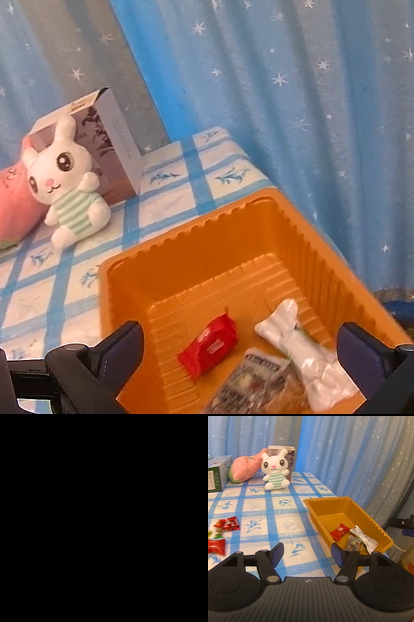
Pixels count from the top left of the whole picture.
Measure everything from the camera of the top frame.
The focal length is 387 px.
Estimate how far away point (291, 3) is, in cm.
65.6
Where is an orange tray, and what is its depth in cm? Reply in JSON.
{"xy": [160, 272], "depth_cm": 42.9}
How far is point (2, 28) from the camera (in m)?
0.689
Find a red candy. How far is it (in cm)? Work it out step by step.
Position in the image: (210, 346)
Edge pixels: (186, 371), (235, 321)
Span in pixels = √((235 − 186)² + (371 − 321)²) = 70 px
Physical span ≈ 6.5 cm
Depth = focal length × physical span ÷ span in pixels = 387 × 6.5 ÷ 70 = 35.9 cm
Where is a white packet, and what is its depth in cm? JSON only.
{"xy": [306, 354], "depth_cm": 30.2}
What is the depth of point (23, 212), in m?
0.651
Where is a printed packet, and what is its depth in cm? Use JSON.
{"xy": [242, 392], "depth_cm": 29.3}
